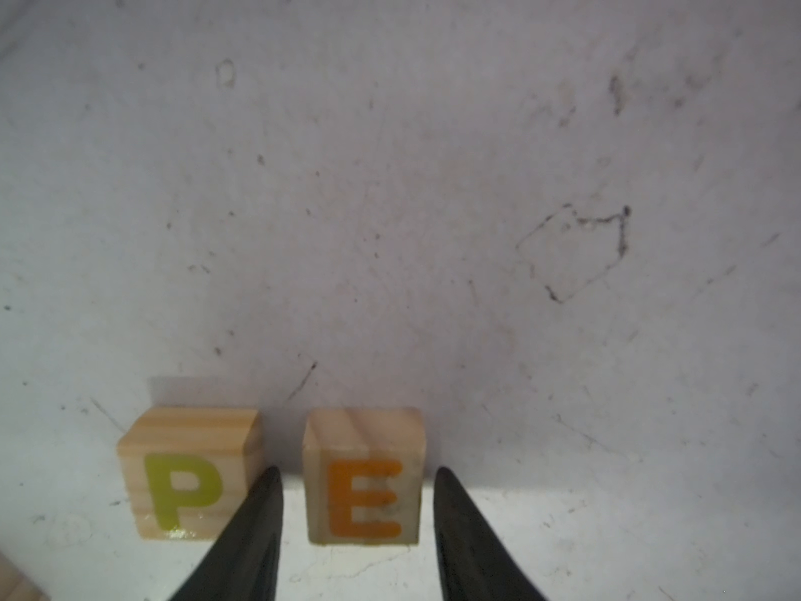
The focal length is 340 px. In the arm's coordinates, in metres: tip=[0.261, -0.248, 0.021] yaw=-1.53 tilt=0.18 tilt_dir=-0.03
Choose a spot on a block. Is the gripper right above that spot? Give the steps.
Block: pixel (365, 447)
Going straight down, the gripper lands at: (362, 487)
Error right in the image: about 0.001 m
Error up in the image: about 0.022 m
Image right, in the arm's axes = (cos(yaw), sin(yaw)) = (cos(-1.53), sin(-1.53)) = (0.041, -0.999)
Image up, in the arm's axes = (-sin(yaw), cos(yaw)) = (0.999, 0.041)
Move = error right * image right + error up * image up = 0.001 * (0.041, -0.999) + 0.022 * (0.999, 0.041) = (0.022, 0.000) m
New position = tip + move = (0.261, -0.248) + (0.022, 0.000) = (0.283, -0.248) m
Length of the move = sqrt(0.022^2 + 0.000^2) = 0.022 m
Lined up (within 0.02 m)? 0.022 >= 0.02, so no
